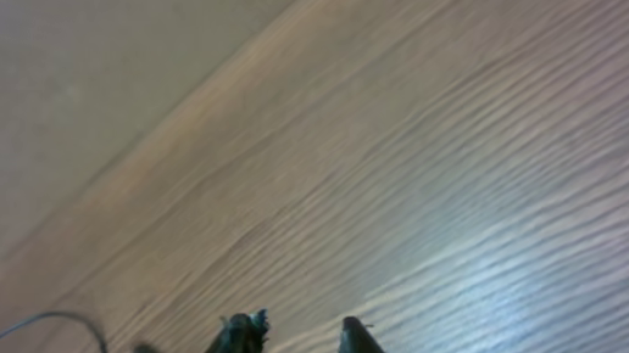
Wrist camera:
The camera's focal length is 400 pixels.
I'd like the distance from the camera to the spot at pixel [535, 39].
About 32.7 centimeters.
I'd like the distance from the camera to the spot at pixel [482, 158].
About 31.2 centimeters.
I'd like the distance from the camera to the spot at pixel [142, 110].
About 55.7 centimeters.
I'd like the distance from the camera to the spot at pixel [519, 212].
About 28.3 centimeters.
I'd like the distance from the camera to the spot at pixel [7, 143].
About 51.8 centimeters.
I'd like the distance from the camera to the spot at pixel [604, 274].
About 24.5 centimeters.
